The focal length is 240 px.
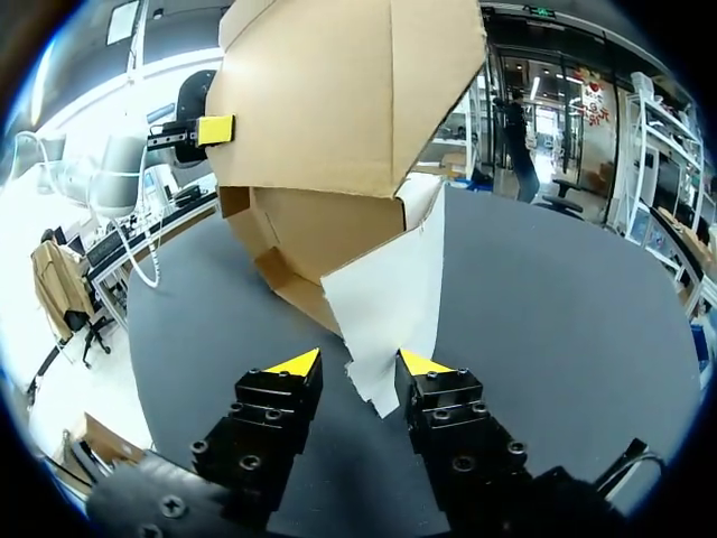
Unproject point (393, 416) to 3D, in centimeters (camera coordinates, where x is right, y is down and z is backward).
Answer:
(2.3, 10.2, -14.1)

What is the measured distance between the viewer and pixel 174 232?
1016mm

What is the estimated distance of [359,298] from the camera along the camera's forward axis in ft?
0.275

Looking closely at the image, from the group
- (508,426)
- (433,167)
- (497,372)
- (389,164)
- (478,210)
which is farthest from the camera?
(433,167)

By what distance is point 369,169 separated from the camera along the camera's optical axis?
0.086m

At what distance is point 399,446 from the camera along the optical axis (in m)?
0.121

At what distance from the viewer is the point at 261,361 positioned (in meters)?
0.190

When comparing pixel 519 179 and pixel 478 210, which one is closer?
pixel 478 210

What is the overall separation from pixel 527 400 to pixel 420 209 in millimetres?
161

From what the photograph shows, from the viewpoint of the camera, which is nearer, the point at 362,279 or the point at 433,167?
the point at 362,279

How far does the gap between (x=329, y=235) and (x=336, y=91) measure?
12.6 cm

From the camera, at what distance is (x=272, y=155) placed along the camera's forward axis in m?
0.120

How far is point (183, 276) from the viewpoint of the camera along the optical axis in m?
0.339

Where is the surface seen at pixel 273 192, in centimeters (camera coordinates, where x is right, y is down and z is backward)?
(-8.6, -7.6, -21.3)

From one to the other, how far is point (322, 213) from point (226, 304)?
0.604 feet

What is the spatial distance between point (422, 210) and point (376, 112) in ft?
0.152

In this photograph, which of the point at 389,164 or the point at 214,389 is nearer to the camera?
the point at 389,164

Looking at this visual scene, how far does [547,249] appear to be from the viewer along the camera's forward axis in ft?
0.902

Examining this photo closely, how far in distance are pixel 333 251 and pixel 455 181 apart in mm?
2450

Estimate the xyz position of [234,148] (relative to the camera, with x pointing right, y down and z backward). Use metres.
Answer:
(-0.097, -0.093, -0.145)

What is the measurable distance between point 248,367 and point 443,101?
229 mm

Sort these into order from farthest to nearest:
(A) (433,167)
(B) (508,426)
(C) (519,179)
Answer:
(A) (433,167) > (C) (519,179) > (B) (508,426)

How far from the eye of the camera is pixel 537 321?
7.13 inches
